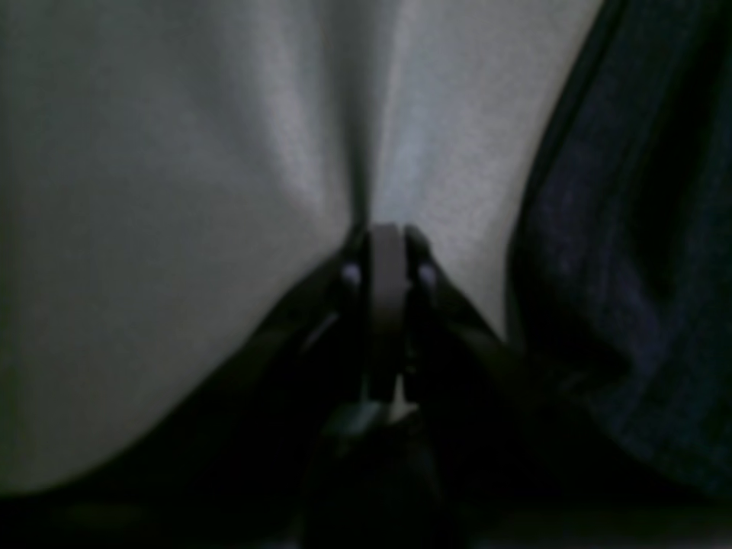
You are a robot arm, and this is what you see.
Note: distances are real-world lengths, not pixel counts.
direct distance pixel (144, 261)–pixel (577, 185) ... 13 centimeters.
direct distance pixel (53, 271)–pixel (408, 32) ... 12 centimeters.
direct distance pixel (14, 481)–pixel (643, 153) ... 20 centimeters.
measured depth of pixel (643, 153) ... 13 centimeters.
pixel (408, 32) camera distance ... 12 centimeters.
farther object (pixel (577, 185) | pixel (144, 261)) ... Pixel (577, 185).
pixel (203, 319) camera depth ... 11 centimeters.
